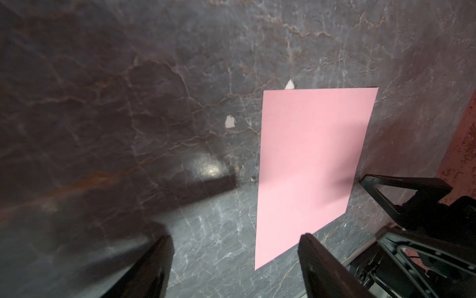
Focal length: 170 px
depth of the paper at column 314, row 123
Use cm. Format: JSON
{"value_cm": 13.6}

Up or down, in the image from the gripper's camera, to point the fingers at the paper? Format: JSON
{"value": "up"}

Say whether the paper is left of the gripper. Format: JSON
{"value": false}

